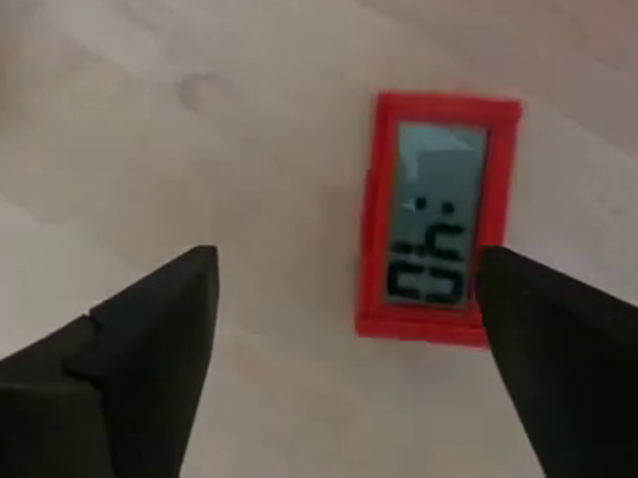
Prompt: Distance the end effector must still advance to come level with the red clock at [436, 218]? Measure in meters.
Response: Approx. 0.035 m

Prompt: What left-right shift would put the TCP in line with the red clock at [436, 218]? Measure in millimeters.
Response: Right: 27 mm

